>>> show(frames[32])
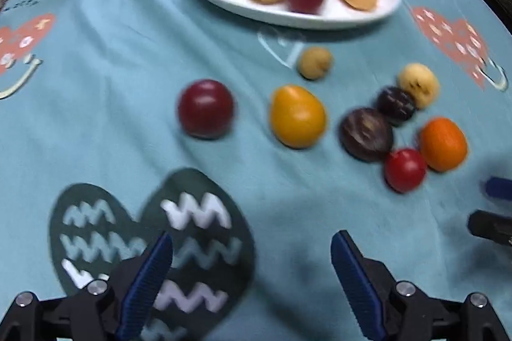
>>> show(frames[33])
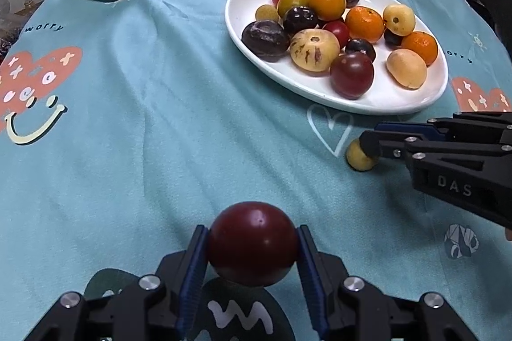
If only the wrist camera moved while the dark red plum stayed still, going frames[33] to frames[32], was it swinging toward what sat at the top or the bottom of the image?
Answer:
the bottom
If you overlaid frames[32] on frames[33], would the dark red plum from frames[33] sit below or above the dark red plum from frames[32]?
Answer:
below
